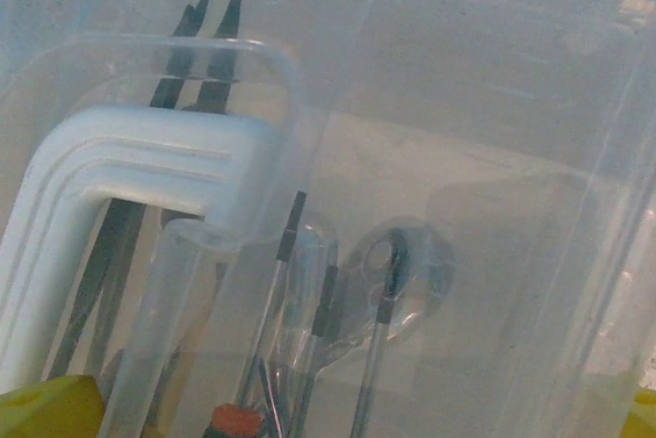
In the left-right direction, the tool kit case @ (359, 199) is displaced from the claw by 1.4 centimetres to the right.
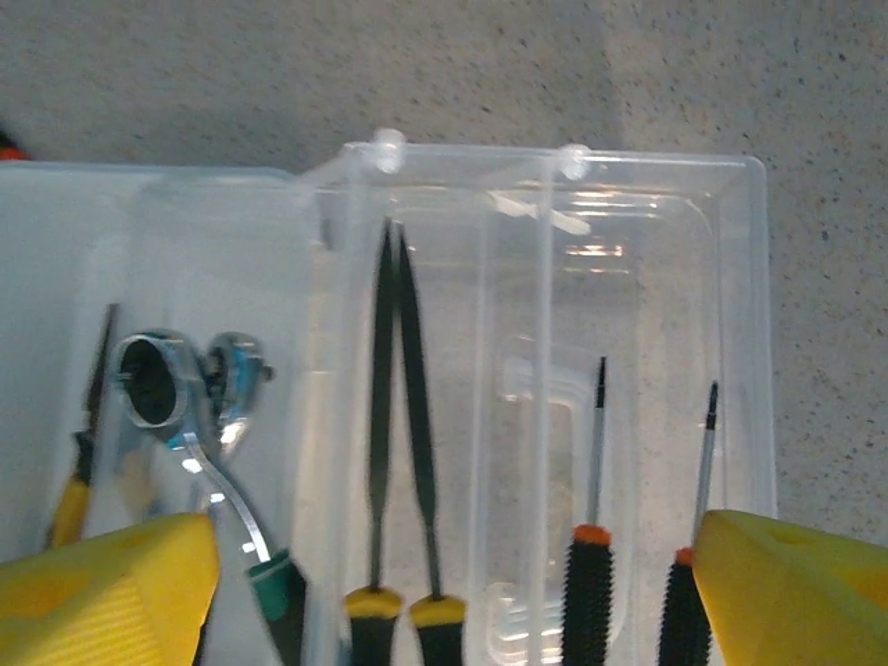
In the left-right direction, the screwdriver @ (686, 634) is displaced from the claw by 6.5 centimetres to the right.
